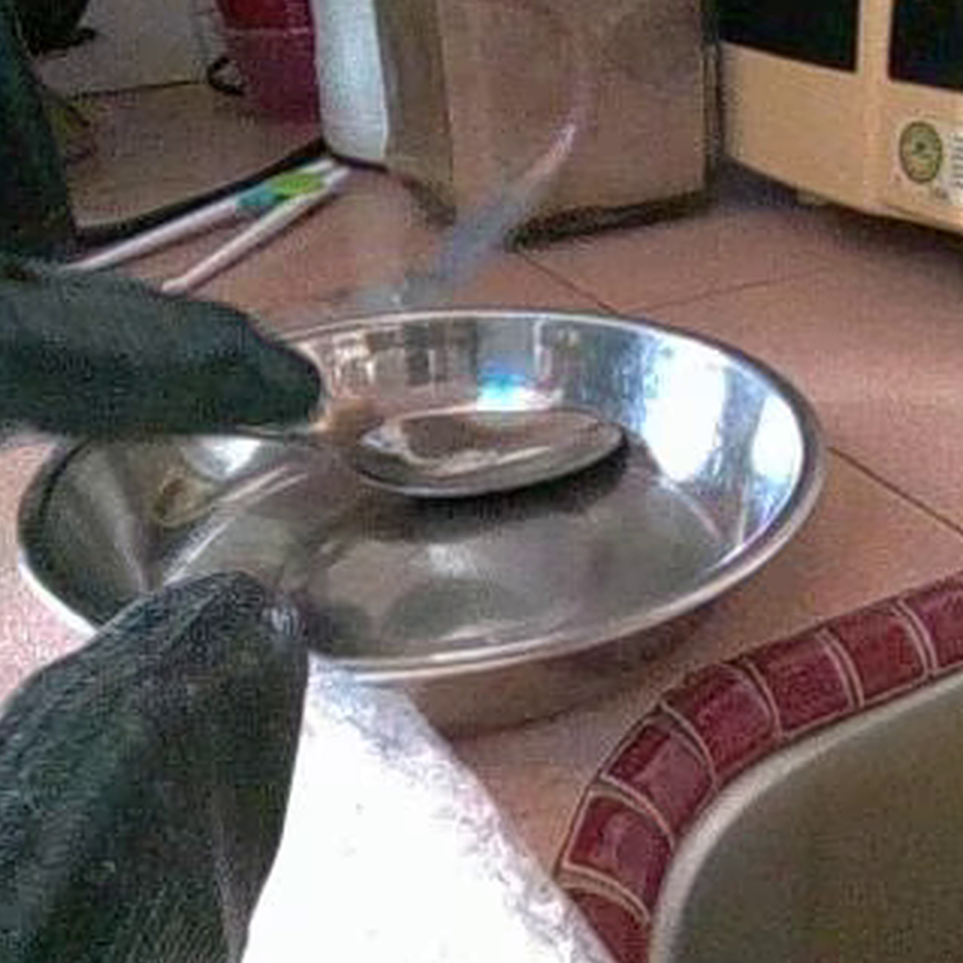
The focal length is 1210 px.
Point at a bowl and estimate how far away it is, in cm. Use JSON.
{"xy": [502, 608], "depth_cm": 25.6}
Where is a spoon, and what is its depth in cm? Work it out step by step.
Location: (421, 454)
Edges: (348, 452), (611, 452)
Size in the image = 611 - 348 = 263 px
Real size ≈ 6.3 cm
Depth = focal length * real size / size in the image = 1210 * 6.3 / 263 = 29.0 cm
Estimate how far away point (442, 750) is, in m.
0.185
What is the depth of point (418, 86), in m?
0.449
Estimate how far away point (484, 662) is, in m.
0.195
